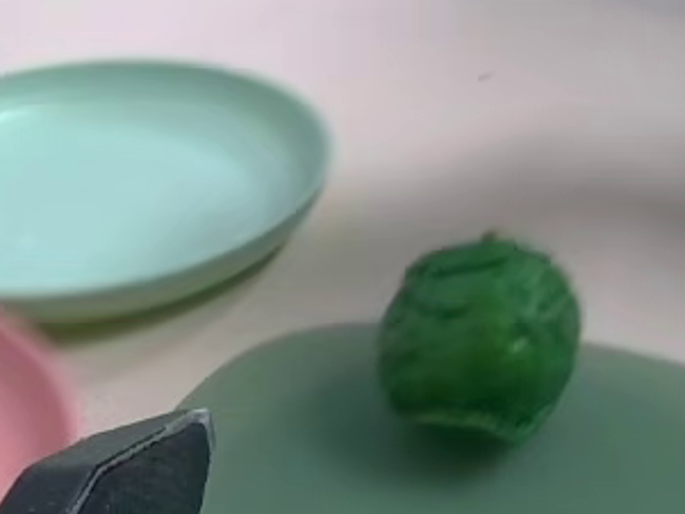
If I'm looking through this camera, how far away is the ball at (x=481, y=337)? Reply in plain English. The estimated depth of the ball at (x=481, y=337) from the camera is 226 mm.
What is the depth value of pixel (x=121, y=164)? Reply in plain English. The depth of pixel (x=121, y=164) is 413 mm.
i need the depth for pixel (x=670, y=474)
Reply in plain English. Pixel (x=670, y=474) has a depth from the camera of 240 mm.
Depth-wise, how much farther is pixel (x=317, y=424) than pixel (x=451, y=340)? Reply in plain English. The distance from the camera to pixel (x=317, y=424) exceeds that to pixel (x=451, y=340) by 37 mm.
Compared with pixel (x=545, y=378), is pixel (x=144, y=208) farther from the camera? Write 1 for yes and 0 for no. 1
